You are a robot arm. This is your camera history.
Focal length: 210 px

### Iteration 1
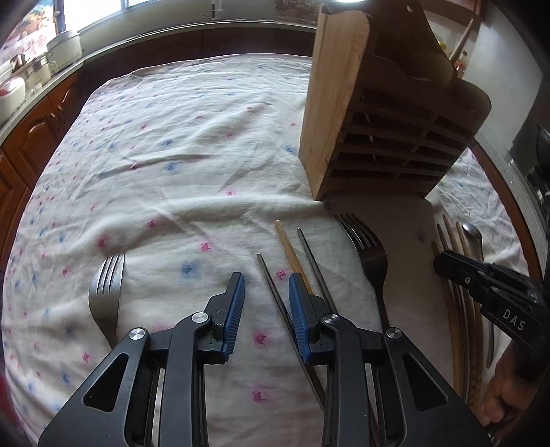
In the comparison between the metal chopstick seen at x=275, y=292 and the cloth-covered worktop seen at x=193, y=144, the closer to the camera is the metal chopstick.
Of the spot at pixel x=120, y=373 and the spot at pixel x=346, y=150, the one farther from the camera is the spot at pixel x=346, y=150.
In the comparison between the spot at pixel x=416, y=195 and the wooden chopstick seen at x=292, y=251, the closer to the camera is the wooden chopstick seen at x=292, y=251.

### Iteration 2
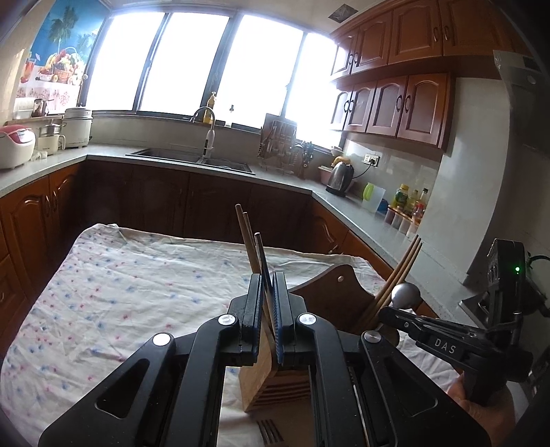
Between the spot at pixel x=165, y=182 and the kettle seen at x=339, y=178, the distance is 107.0 cm.
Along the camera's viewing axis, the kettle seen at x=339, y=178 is 130.9 cm out.
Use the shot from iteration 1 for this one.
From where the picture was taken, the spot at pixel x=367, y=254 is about 12.8 cm away.
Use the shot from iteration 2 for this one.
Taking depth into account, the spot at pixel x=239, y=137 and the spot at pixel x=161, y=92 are 86.5 cm apart.
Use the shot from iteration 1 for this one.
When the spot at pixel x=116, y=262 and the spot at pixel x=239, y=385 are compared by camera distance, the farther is the spot at pixel x=116, y=262.
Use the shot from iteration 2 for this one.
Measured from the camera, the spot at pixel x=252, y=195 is 118.7 cm away.
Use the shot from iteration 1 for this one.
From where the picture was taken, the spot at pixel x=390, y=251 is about 14.4 cm away.
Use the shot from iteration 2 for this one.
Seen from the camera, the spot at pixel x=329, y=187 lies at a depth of 136.0 cm.
